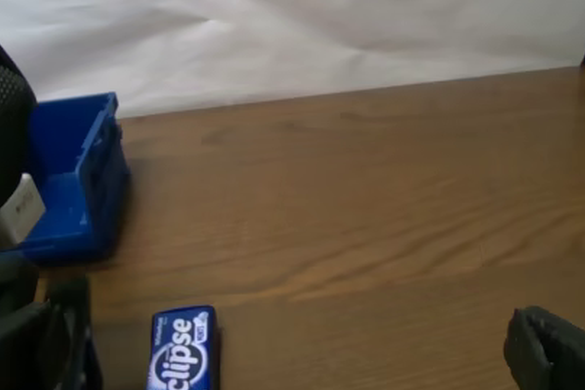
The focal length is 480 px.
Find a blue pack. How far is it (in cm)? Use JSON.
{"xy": [183, 389], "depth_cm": 24.8}
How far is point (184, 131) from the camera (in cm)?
56.4
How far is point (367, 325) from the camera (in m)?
0.30
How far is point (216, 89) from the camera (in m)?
0.60
